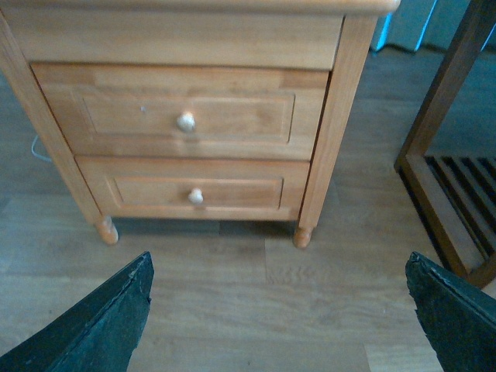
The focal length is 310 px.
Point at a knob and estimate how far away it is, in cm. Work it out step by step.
Position in the image: (187, 123)
Edges: (186, 112), (186, 132)
Size in the image = 132 - 112 = 20 px
Real size ≈ 2.6 cm
Depth = focal length × real size / size in the image = 310 × 2.6 / 20 = 40.3 cm
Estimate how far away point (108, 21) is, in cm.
33.6
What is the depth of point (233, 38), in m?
0.348
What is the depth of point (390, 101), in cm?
113.6
